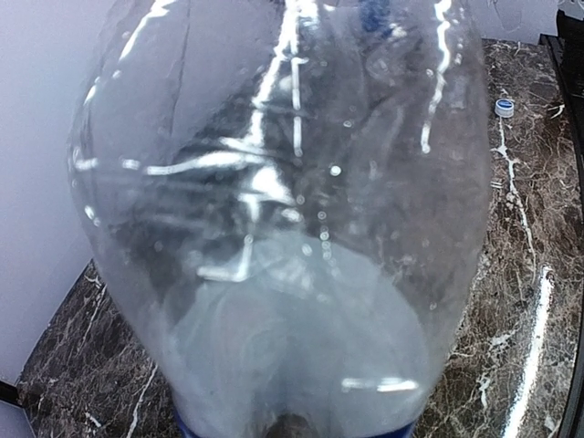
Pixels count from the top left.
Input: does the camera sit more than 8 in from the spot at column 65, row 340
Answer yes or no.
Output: yes
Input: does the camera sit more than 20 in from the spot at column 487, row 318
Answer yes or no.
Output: no
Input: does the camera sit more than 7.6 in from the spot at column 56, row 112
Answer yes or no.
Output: yes
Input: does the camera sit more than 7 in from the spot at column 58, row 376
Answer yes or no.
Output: yes
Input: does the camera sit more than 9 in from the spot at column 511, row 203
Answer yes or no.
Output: yes
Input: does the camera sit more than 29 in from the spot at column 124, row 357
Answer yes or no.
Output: no
